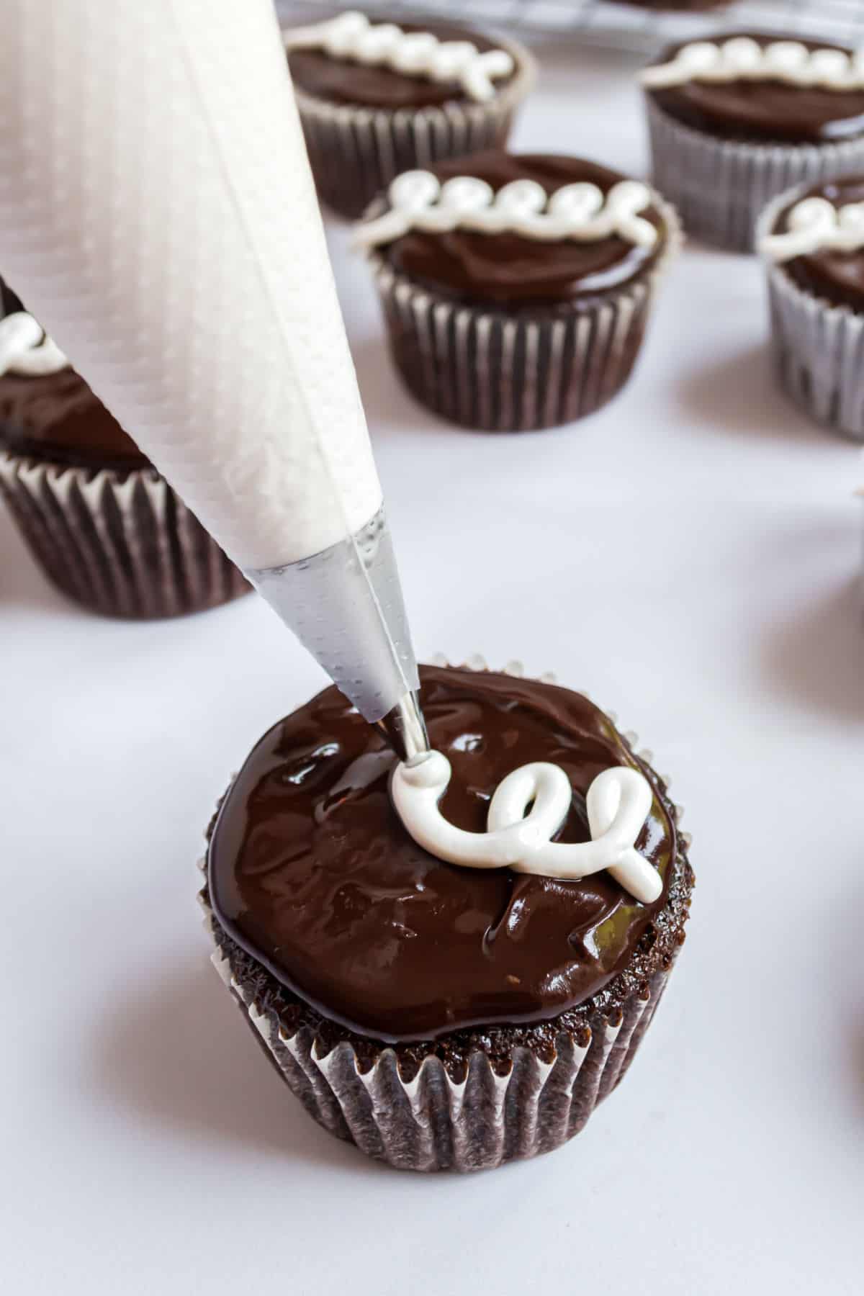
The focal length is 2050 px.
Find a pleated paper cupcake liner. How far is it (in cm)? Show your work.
Location: (444, 1093)
Edge pixels: (277, 1069), (631, 1062)
Size in the image = √((631 - 277)² + (1069 - 1062)²) = 354 px
Real size ≈ 5.1 cm
Distance = focal length · real size / size in the image = 2050 · 5.1 / 354 = 29.5 cm
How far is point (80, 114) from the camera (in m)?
0.21
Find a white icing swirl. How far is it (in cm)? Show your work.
Location: (510, 210)
Edge pixels: (358, 226), (643, 210)
Size in the image = √((643 - 358)² + (226 - 210)²) = 285 px
Real size ≈ 6.2 cm
Distance = focal length · real size / size in the image = 2050 · 6.2 / 285 = 44.6 cm
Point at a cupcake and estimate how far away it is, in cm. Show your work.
Location: (438, 939)
Edge pixels: (309, 705), (562, 1140)
Size in the image = √((562 - 309)² + (1140 - 705)²) = 503 px
Real size ≈ 7.1 cm
Distance = focal length · real size / size in the image = 2050 · 7.1 / 503 = 28.9 cm
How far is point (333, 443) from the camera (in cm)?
24.2
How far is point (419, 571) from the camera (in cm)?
41.5
